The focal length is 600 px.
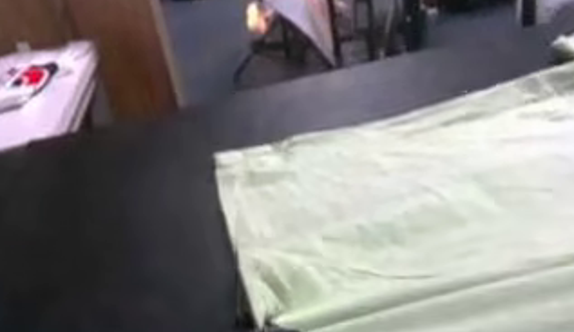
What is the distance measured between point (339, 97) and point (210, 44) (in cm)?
388.9

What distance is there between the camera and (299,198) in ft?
1.283

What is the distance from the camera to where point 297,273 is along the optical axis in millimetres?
305

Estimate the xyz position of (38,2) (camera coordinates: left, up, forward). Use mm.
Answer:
(565, 370, 1323)

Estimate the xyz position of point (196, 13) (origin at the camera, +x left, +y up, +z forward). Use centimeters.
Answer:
(82.4, 136.2, 536.7)

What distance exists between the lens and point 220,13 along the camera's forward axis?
516.8cm

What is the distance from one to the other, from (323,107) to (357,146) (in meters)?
0.111

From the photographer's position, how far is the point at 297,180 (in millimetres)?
416

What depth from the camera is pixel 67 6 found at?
134.1 cm

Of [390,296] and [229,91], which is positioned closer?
[390,296]

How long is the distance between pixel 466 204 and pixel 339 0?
3368mm

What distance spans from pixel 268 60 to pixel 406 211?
335.0 cm

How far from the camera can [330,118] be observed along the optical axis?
52.7cm

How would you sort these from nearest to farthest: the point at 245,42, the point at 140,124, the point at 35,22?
the point at 140,124 → the point at 35,22 → the point at 245,42

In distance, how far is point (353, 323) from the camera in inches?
10.73

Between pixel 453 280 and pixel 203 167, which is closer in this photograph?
pixel 453 280

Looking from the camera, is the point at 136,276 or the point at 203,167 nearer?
the point at 136,276

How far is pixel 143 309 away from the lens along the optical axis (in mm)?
324

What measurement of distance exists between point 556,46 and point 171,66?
662 millimetres

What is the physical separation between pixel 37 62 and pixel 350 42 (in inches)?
109.33

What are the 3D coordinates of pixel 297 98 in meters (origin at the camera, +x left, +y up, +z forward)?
(-0.009, 0.065, 0.587)

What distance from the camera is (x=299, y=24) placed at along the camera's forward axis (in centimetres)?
317.4

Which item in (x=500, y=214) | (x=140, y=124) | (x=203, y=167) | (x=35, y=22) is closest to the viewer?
(x=500, y=214)
